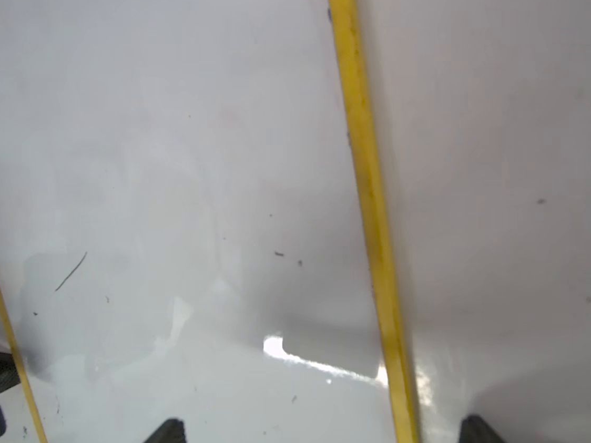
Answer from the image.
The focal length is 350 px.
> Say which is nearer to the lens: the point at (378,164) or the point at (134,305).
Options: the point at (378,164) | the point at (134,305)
the point at (378,164)
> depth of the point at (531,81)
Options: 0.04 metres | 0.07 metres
0.07 metres
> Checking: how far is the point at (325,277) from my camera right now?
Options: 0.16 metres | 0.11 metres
0.11 metres
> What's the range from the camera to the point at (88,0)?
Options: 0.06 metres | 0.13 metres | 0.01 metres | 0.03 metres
0.13 metres
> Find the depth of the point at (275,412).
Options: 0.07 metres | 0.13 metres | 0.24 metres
0.13 metres
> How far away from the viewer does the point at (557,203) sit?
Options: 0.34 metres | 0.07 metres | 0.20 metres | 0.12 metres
0.07 metres
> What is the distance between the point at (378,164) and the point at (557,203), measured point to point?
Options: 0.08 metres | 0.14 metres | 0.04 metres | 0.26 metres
0.04 metres
